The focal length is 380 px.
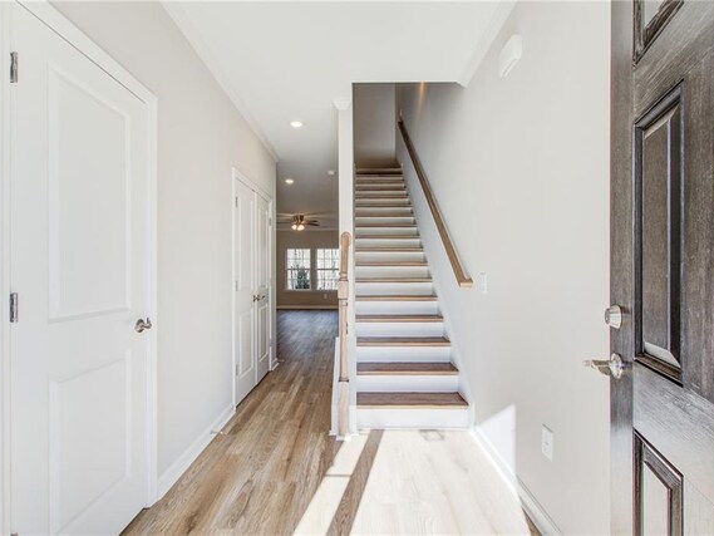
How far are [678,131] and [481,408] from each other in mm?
2191

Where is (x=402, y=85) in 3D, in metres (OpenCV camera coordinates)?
(0.72, -2.93, 6.16)

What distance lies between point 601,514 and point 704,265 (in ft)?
3.73

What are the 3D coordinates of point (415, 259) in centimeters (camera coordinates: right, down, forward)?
(69, -10, 447)

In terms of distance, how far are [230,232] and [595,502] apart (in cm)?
272

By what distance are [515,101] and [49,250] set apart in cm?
209

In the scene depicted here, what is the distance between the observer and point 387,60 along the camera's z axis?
8.20 feet

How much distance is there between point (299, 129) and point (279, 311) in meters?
7.57

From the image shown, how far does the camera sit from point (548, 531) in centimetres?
162

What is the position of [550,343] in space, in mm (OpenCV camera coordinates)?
(797, 311, 1591)

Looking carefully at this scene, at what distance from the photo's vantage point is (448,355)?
3218 mm

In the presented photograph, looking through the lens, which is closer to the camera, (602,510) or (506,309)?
(602,510)

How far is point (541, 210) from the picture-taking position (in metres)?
1.66

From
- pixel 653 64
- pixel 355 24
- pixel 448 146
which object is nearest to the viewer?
pixel 653 64

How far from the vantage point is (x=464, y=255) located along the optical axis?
2834mm

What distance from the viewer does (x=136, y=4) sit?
1.70 metres

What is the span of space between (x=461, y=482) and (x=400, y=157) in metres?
5.36

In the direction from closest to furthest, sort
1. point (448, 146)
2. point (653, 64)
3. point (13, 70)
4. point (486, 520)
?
1. point (653, 64)
2. point (13, 70)
3. point (486, 520)
4. point (448, 146)

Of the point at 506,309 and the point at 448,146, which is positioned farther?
the point at 448,146

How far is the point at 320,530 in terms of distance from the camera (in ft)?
5.51

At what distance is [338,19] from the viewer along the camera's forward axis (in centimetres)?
206

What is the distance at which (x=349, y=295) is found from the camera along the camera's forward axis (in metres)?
2.85
